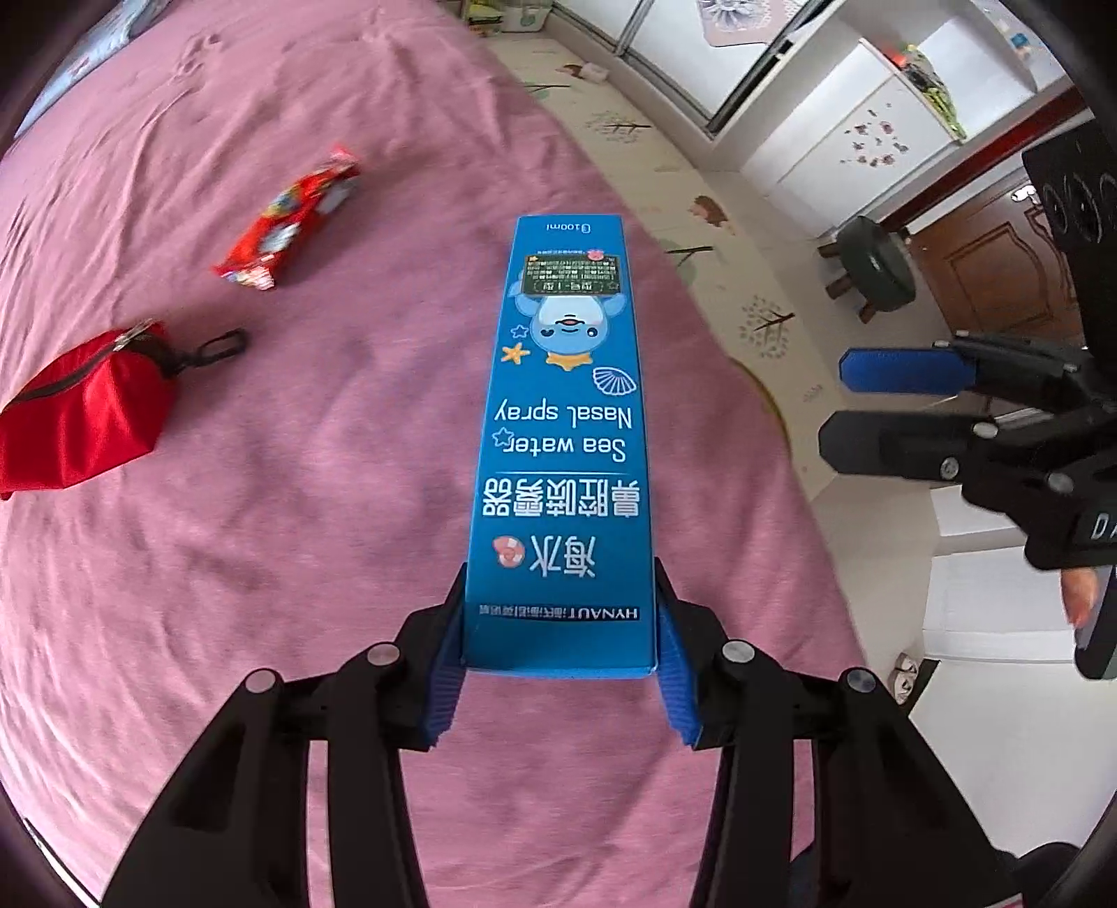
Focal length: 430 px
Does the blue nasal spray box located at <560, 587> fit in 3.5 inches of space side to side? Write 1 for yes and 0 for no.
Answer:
1
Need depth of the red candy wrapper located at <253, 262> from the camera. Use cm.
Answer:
Roughly 17 centimeters
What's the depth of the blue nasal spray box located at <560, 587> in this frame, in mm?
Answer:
Roughly 97 millimeters
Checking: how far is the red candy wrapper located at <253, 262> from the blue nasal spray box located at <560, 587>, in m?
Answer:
Roughly 0.23 meters
